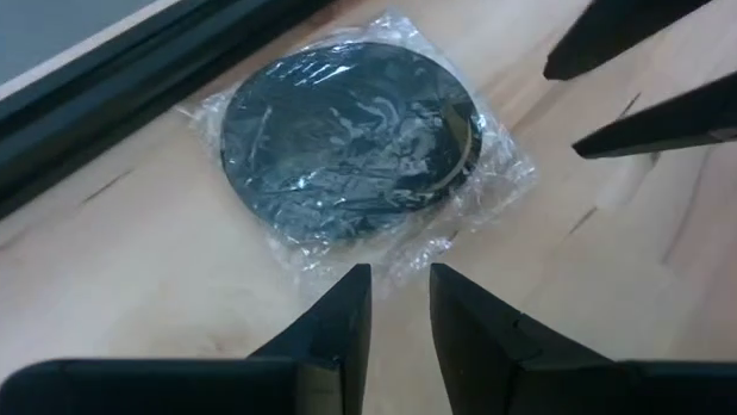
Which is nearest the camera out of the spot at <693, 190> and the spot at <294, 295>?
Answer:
The spot at <294, 295>
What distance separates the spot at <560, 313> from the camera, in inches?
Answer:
5 in
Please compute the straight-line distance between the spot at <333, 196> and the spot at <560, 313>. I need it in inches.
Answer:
4 in
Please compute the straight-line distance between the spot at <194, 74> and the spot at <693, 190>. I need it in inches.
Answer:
8 in
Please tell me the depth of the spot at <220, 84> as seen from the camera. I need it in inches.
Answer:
6 in
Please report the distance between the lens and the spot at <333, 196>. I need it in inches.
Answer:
5 in
